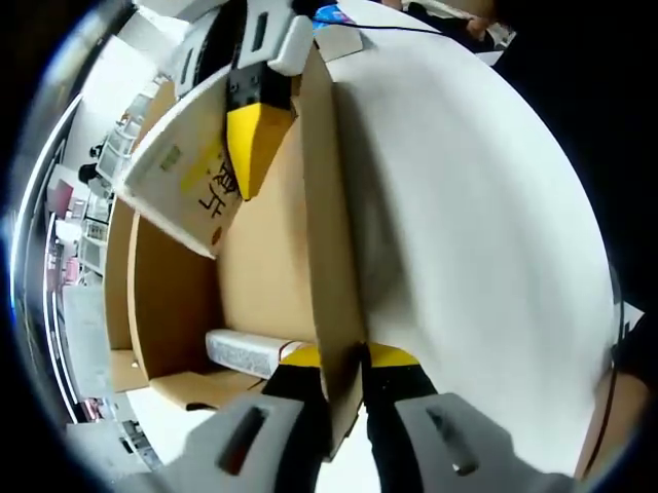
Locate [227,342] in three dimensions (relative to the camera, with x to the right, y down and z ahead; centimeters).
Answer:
(-8.9, 7.2, 14.1)

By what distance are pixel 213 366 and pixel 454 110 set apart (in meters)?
0.316

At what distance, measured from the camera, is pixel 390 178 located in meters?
0.156

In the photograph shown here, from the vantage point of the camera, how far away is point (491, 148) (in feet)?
0.439

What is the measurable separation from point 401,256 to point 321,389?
0.104 meters

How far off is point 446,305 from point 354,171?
4.83 inches

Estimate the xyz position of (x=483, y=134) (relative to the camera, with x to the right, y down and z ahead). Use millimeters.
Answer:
(120, -99, 137)

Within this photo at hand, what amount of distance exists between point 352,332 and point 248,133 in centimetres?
10.9

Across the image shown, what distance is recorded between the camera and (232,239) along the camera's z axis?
7.49 inches

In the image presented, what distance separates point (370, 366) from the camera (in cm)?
8.2

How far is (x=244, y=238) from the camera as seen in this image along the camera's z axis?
0.185 m

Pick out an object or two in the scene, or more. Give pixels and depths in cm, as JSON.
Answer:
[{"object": "shoe box", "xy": [323, 235], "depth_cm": 8.5}, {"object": "round white desk", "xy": [463, 225], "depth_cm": 13.5}]

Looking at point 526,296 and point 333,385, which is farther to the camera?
point 526,296

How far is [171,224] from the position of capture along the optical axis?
2.67 inches

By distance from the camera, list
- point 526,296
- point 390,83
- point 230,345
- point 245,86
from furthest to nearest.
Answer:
1. point 390,83
2. point 230,345
3. point 526,296
4. point 245,86

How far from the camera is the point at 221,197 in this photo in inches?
3.65

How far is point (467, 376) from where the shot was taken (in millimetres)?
116

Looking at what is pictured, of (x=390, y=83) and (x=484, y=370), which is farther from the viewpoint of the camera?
(x=390, y=83)
